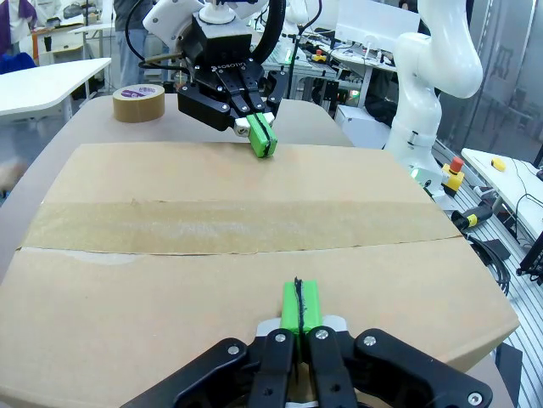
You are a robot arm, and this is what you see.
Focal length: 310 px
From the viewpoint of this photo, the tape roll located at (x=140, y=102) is 52.4 cm away.
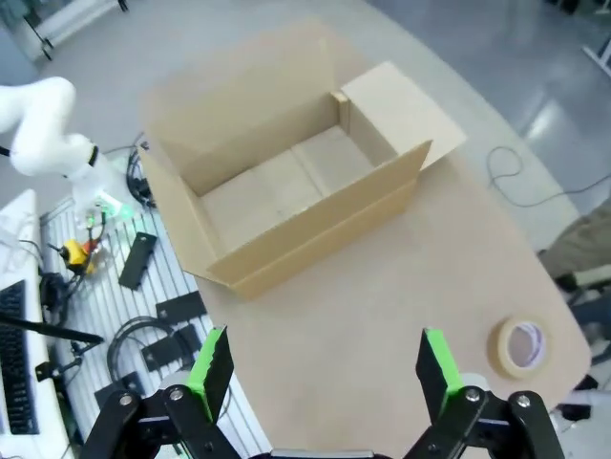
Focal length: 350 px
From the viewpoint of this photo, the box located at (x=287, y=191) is 67.8 cm away.
